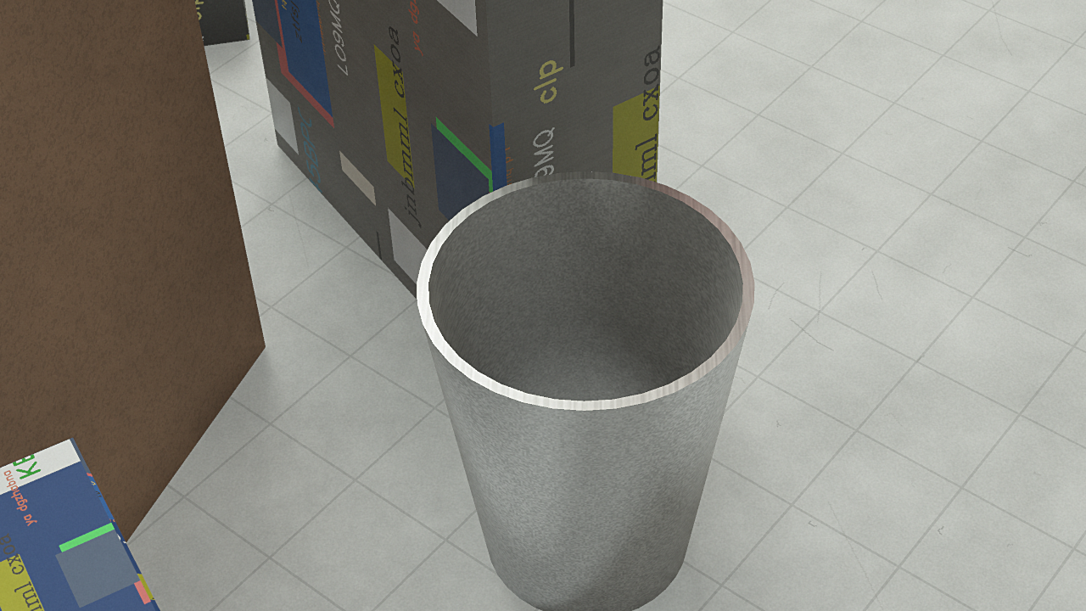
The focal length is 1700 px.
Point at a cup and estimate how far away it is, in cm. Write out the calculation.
Position in the image: (586, 331)
Endpoints: (505, 584), (617, 174)
Span in the image = sqrt((617 - 505)^2 + (584 - 174)^2) = 425 px
True span: about 12.6 cm
Distance = focal length * true span / span in the image = 1700 * 12.6 / 425 = 50.4 cm
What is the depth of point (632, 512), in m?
0.450
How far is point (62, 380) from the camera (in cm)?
46.0
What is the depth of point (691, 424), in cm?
43.1
